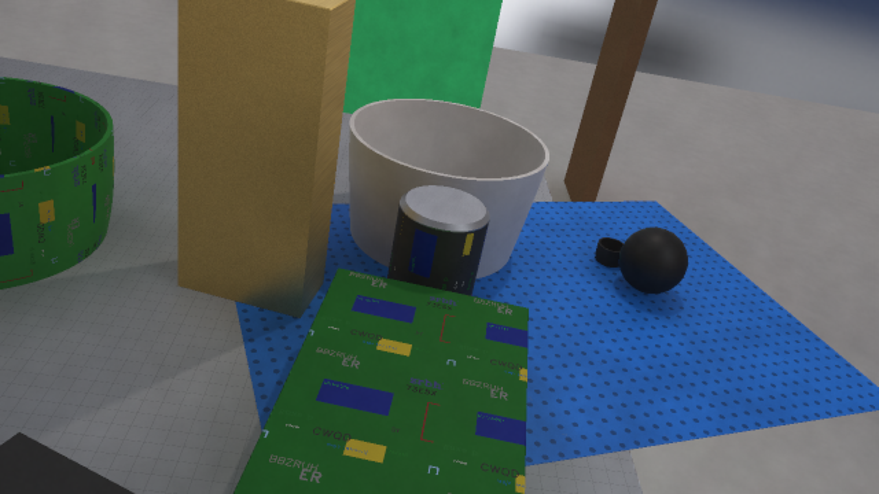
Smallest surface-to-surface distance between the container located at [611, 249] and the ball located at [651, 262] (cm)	0.8 centimeters
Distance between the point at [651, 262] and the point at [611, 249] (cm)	9.6 centimeters
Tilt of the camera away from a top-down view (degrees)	61°
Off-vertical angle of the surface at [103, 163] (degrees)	1°
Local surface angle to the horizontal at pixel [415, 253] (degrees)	90°
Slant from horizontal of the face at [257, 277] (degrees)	90°
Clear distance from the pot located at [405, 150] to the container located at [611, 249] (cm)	8.8 centimeters
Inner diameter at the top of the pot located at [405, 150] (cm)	18.8 centimeters
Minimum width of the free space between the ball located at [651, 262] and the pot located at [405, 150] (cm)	10.0 centimeters
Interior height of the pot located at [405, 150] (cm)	11.0 centimeters
